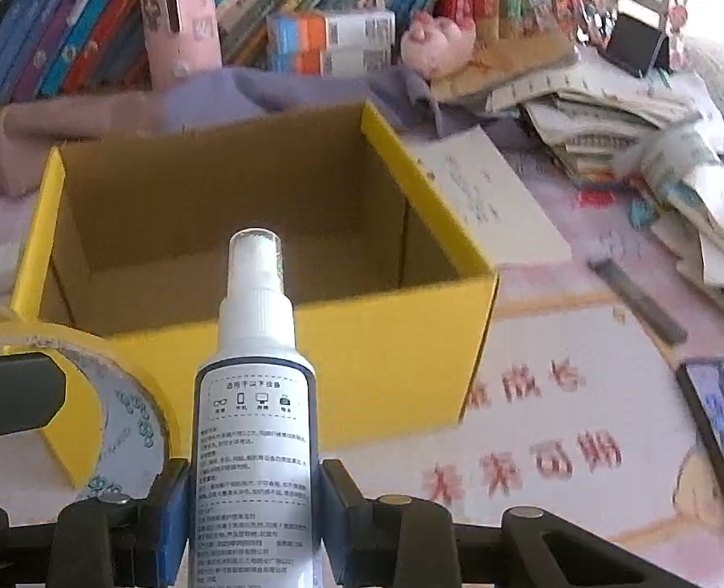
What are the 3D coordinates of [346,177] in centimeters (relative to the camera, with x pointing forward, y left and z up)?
(47.3, 1.1, 9.2)

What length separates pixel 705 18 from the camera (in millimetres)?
886

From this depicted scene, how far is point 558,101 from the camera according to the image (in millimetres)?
590

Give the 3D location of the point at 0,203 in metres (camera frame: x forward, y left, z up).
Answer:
(0.549, 0.377, 0.102)

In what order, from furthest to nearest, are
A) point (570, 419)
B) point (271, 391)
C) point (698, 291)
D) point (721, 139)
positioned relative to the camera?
1. point (721, 139)
2. point (698, 291)
3. point (570, 419)
4. point (271, 391)

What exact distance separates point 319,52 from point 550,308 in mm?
409

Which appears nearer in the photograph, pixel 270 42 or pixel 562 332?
pixel 562 332

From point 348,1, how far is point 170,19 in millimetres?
231

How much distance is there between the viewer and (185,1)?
57.4cm

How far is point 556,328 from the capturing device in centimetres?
43.9

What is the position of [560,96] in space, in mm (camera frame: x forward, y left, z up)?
(593, -217, 208)

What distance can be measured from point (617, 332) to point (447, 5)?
0.494m

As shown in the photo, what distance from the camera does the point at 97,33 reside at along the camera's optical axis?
0.643 m

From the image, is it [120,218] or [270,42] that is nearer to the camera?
[120,218]

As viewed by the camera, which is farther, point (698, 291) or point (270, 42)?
point (270, 42)

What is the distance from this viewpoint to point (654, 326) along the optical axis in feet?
1.458

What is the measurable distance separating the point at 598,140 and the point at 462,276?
0.352 meters

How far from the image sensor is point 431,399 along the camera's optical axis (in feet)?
1.118

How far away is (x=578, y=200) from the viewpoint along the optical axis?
0.583m

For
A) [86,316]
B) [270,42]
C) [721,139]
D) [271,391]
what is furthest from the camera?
[270,42]

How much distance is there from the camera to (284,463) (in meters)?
0.122

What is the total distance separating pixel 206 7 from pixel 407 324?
0.489 m

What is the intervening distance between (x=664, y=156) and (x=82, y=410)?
53.9 cm
